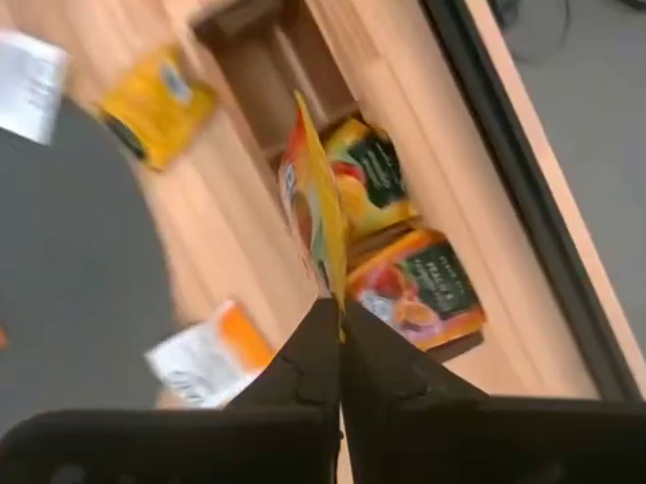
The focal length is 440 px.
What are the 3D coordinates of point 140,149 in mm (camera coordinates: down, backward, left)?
(-64, -297, 128)

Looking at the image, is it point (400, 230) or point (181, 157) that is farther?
point (181, 157)

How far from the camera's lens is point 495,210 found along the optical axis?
31.6 cm

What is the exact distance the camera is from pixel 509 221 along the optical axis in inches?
12.49

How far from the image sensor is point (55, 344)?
313 millimetres

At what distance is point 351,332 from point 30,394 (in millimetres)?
340

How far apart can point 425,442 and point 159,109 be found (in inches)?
11.49

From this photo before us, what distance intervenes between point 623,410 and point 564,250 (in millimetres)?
307

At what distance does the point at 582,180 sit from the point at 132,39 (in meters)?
1.188

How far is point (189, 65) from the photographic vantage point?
29.4 centimetres

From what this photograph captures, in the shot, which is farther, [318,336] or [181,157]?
[181,157]

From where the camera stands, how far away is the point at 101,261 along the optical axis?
0.308m

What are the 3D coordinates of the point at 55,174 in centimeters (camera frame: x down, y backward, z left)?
(-4.9, -29.9, 19.2)

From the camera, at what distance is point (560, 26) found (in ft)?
3.690

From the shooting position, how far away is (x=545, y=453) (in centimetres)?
3.7

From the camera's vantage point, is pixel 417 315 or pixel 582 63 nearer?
pixel 417 315

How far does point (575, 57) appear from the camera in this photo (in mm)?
1135

